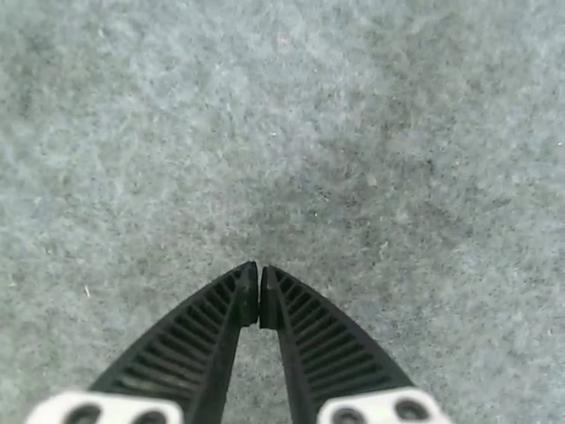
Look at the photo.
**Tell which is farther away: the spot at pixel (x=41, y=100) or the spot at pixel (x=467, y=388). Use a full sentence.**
Looking at the spot at pixel (x=41, y=100) and the spot at pixel (x=467, y=388), the one further back is the spot at pixel (x=467, y=388).

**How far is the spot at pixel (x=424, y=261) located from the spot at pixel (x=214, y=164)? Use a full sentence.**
From the spot at pixel (x=424, y=261) to the spot at pixel (x=214, y=164) it is 87 millimeters.

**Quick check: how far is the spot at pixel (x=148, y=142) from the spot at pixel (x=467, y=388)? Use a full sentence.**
The 3D distance between the spot at pixel (x=148, y=142) and the spot at pixel (x=467, y=388) comes to 153 millimeters.

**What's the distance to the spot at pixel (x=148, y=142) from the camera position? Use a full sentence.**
Looking through the camera, the spot at pixel (x=148, y=142) is about 138 millimeters away.

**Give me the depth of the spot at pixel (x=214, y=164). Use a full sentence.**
The spot at pixel (x=214, y=164) lies at roughly 141 millimeters from the camera.

